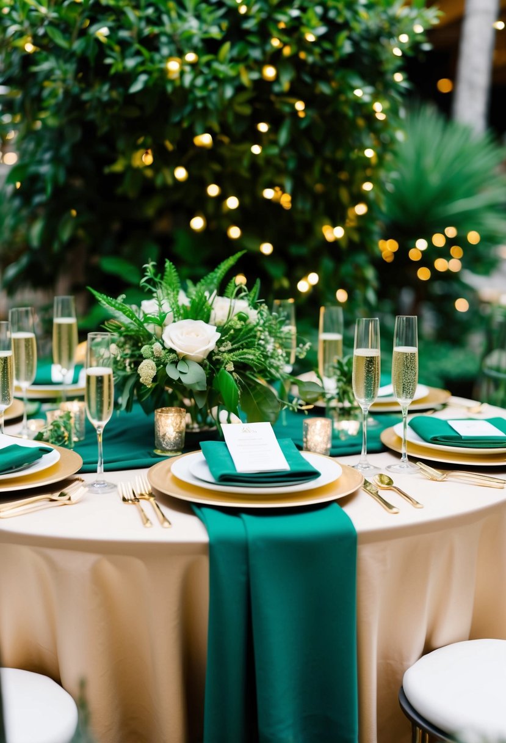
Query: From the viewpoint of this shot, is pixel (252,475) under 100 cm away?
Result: No
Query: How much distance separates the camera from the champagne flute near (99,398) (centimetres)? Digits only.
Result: 169
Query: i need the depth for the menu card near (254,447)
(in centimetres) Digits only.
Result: 170
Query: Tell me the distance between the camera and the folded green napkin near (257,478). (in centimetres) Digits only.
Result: 162
